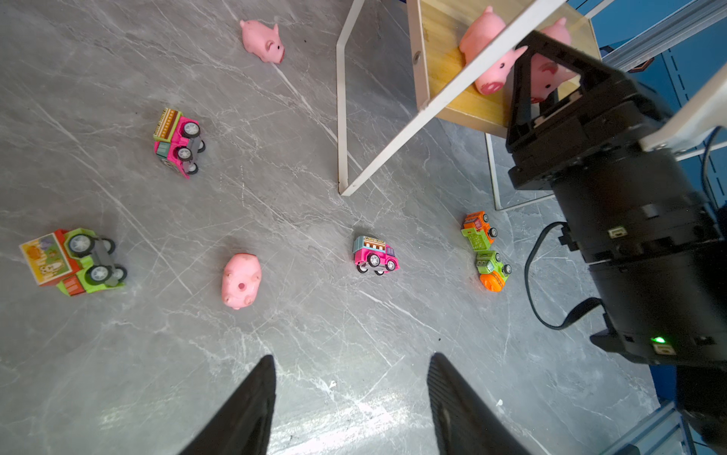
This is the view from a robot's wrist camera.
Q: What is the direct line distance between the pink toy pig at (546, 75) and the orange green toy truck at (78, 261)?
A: 35.9 cm
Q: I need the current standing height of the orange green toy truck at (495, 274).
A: 3.0 cm
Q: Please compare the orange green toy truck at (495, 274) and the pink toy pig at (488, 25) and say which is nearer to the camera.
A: the pink toy pig
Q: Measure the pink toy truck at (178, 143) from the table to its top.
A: 3.0 cm
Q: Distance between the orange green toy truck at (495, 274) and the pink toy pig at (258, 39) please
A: 40.1 cm
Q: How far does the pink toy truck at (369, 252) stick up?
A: 3.2 cm
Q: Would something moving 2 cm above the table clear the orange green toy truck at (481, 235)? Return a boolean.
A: false
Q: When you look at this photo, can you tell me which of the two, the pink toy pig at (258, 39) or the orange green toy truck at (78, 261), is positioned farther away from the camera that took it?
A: the pink toy pig
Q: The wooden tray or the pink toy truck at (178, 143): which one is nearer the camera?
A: the wooden tray
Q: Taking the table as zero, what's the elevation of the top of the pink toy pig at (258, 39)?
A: 2.7 cm
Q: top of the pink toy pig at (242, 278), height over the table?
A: 3.0 cm
